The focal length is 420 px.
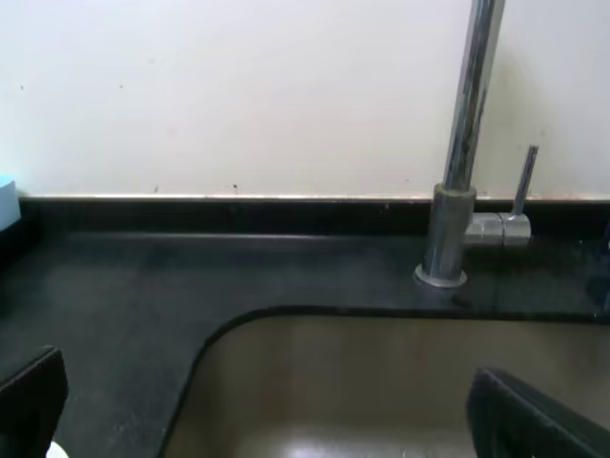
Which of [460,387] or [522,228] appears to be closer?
[460,387]

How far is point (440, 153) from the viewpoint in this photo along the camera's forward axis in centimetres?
44.6

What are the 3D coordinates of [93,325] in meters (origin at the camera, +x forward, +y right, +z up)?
(0.326, -0.174, -0.079)

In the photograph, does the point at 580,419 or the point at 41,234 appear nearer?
the point at 580,419

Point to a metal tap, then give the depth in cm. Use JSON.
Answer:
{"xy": [465, 141], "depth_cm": 33.5}

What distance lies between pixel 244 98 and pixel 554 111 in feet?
0.99

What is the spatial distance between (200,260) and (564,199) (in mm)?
371

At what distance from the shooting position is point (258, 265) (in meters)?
0.40

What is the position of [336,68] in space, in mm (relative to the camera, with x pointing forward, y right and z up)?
(413, 30, 158)

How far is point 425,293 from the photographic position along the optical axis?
0.36m

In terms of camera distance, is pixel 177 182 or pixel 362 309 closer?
pixel 362 309

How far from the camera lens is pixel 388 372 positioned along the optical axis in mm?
288

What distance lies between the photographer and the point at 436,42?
403 mm

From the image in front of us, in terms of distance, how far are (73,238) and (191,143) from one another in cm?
17.3

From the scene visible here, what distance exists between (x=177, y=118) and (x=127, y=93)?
58 millimetres

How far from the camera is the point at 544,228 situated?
43.4 centimetres

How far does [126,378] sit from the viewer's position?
0.28 metres

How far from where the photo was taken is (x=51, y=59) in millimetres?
409
